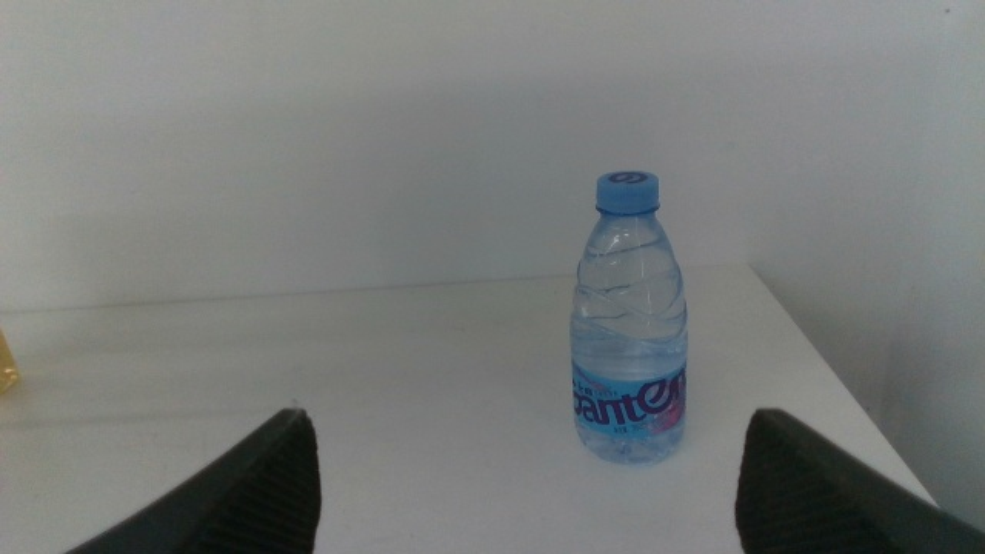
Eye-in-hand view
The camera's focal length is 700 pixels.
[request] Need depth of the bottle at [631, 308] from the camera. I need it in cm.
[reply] 36.8
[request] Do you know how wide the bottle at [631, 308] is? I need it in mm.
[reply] 63
